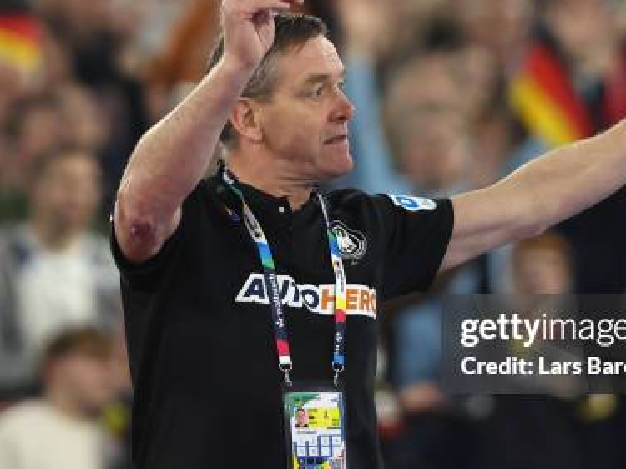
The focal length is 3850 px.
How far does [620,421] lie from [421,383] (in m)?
0.79

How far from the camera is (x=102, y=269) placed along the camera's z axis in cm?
1648

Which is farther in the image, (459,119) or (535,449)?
(459,119)

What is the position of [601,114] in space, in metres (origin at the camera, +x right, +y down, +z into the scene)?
(1.38, -0.57, 18.30)

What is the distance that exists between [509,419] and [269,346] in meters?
6.86

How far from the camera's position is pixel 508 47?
1994cm

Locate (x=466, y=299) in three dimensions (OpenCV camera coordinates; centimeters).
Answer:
(41, 18, 1037)

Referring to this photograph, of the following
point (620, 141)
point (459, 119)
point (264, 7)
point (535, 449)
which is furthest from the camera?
point (459, 119)

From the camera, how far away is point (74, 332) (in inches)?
588

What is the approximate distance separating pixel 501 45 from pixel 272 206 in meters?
11.7

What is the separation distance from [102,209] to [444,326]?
6686mm

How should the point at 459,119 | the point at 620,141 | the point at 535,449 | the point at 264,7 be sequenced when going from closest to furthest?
the point at 264,7 < the point at 620,141 < the point at 535,449 < the point at 459,119

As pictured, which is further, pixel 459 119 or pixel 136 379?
pixel 459 119

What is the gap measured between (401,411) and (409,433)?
0.18 m

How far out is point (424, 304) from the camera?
15.3 metres

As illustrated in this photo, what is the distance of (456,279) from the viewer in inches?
605

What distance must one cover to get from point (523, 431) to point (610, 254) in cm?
157

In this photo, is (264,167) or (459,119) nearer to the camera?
(264,167)

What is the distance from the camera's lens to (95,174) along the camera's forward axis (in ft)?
54.8

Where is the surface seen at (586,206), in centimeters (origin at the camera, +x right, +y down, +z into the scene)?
(64, -7, 900)

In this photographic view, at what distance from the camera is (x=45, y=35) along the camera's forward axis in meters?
21.0

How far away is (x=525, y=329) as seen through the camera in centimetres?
1006

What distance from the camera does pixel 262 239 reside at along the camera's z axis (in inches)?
322
